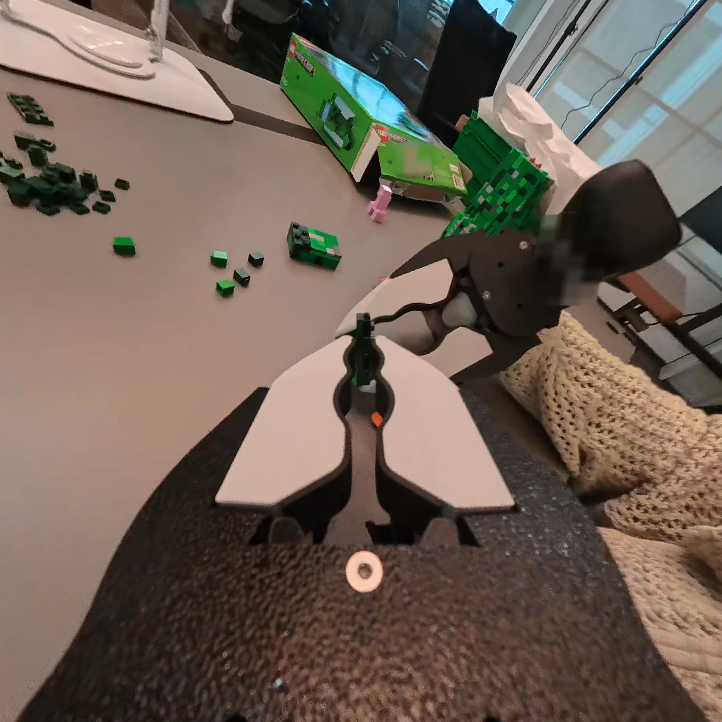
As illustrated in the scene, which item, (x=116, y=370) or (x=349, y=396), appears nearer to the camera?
(x=349, y=396)

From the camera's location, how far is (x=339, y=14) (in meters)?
2.629

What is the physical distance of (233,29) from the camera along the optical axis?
2223 millimetres

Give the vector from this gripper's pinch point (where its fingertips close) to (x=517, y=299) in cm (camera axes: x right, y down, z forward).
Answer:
(10.4, -3.2, 5.7)

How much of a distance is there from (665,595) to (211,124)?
1.925ft

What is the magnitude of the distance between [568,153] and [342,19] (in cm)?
341.5

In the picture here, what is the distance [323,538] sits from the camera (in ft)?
0.538

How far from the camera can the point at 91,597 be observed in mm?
115

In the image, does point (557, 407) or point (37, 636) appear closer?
point (37, 636)

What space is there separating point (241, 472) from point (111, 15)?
3287 mm

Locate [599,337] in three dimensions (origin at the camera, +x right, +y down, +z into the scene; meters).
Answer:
(0.463, -0.045, 0.587)

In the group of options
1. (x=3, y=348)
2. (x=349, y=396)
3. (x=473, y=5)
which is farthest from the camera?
(x=473, y=5)

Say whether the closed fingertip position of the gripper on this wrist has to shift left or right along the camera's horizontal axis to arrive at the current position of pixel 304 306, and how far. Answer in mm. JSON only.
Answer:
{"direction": "left", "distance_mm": 49}

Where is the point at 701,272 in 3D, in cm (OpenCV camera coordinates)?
(322.0, -83.7, 286.4)

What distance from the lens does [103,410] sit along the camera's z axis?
0.492 ft

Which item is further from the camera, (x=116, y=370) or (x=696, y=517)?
(x=696, y=517)

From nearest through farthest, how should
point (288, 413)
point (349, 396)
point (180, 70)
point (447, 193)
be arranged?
point (288, 413)
point (349, 396)
point (180, 70)
point (447, 193)

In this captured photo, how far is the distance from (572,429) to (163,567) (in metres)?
0.312

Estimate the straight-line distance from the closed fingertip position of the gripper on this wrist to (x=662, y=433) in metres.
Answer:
0.279

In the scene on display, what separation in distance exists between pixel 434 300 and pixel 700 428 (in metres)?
0.248

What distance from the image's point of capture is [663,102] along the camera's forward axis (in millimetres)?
2823

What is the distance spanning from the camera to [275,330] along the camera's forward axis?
0.752ft

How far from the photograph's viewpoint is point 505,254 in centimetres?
20.3

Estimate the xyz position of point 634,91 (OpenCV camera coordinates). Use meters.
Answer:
(2.637, -2.605, 2.924)

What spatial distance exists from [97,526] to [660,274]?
1288 millimetres

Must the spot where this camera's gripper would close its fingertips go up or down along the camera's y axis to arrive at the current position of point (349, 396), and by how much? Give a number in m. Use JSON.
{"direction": "down", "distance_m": 0.022}

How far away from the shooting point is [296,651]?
0.041m
